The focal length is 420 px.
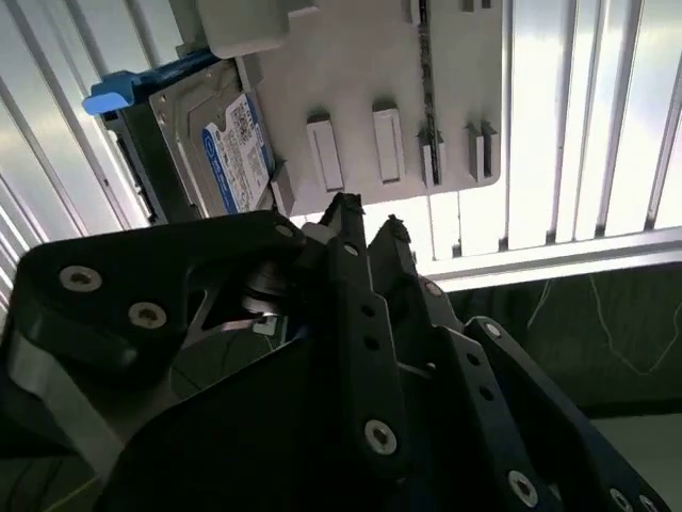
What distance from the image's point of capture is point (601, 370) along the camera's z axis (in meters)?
1.546

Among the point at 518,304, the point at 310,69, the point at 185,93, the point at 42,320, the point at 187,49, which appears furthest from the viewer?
the point at 518,304

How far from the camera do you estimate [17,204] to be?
35.6 cm

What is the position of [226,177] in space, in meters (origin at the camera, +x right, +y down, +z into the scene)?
(-0.058, -0.040, 0.219)

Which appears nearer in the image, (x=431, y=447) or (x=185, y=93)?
(x=431, y=447)

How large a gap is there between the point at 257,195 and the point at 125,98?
0.122 m

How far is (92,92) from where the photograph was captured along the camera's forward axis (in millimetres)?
152

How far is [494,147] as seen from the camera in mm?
291

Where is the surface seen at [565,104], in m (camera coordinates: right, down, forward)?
(0.163, -0.108, 0.302)

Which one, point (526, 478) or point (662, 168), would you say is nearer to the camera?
point (526, 478)

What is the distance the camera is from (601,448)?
0.288 feet

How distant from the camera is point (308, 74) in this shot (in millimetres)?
287

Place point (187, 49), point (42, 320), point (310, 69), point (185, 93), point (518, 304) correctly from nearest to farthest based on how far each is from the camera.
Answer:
point (42, 320), point (185, 93), point (187, 49), point (310, 69), point (518, 304)

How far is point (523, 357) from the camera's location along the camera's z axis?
0.361 ft

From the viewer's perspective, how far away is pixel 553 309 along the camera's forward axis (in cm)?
141.5

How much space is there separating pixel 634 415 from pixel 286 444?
6.857 feet

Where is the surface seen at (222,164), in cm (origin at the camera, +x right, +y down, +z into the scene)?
(-5.9, -4.5, 21.5)

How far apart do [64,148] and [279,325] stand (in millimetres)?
317

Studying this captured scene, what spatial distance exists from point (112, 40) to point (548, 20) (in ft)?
0.961

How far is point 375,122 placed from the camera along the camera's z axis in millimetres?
296

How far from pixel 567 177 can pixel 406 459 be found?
13.02 inches

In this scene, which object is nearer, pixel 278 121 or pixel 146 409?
pixel 146 409

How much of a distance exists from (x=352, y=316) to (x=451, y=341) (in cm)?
2.6
